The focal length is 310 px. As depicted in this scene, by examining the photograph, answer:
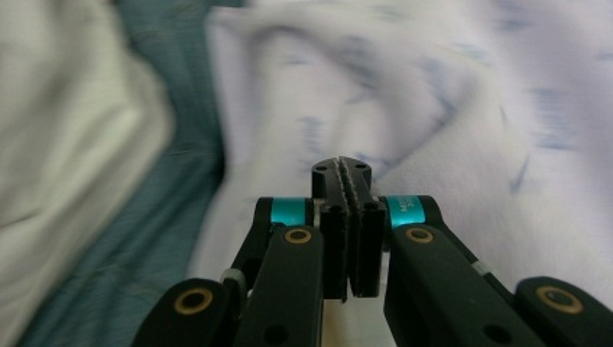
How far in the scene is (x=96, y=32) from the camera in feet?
0.829

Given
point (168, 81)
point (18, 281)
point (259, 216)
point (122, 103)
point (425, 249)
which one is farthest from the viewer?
point (168, 81)

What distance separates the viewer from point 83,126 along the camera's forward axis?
0.694ft

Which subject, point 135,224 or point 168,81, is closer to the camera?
point 135,224

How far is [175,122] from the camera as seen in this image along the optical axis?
0.908 ft

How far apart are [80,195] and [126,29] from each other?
0.584ft

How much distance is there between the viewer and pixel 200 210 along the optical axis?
0.811 ft

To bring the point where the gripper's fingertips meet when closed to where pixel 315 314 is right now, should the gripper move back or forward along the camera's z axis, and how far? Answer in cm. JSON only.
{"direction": "back", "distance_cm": 6.0}

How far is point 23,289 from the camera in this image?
19.1cm

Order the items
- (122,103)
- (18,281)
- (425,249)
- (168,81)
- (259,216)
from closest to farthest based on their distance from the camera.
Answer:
(425,249) → (259,216) → (18,281) → (122,103) → (168,81)

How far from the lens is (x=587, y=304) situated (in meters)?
0.054

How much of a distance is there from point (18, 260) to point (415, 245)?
0.232 m

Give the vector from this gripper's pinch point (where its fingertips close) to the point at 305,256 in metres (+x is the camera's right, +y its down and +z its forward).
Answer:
(-0.009, 0.009, -0.046)

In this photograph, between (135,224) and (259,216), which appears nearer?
(259,216)

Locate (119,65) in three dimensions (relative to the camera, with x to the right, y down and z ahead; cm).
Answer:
(-14.4, -8.4, 24.1)

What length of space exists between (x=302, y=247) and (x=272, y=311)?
18 millimetres

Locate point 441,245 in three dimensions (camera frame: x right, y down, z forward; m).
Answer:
(0.030, 0.016, 0.069)

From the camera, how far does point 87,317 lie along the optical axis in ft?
0.612

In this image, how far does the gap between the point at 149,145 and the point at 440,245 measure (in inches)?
9.03

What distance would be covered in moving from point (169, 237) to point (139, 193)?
1.74 inches

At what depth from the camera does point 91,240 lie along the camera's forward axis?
8.64 inches

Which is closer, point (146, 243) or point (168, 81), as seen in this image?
point (146, 243)

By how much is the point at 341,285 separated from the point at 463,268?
34 millimetres

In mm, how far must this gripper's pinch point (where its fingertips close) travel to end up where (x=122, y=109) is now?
186

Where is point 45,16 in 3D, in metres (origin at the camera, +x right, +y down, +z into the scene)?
(-0.188, -0.114, 0.226)

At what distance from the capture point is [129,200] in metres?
0.234

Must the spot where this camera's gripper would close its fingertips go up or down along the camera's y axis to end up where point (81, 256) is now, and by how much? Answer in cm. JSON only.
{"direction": "down", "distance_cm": 4.8}
